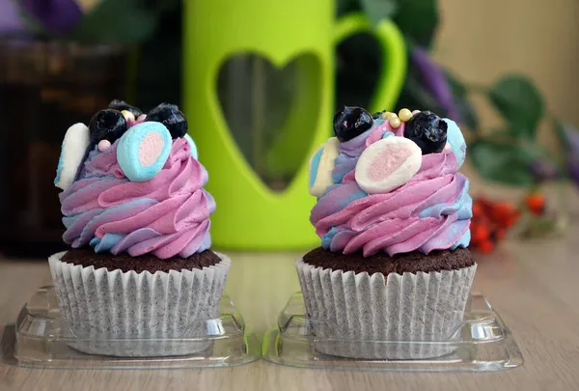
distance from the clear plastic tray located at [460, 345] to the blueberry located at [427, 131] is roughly 8 centimeters
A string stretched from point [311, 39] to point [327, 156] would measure 22 centimeters.
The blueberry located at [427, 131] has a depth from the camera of 57 centimeters.
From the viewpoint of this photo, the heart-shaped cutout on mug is 80 centimeters away.
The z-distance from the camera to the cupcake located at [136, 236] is 56 centimeters.
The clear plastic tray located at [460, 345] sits 56 centimeters from the camera.
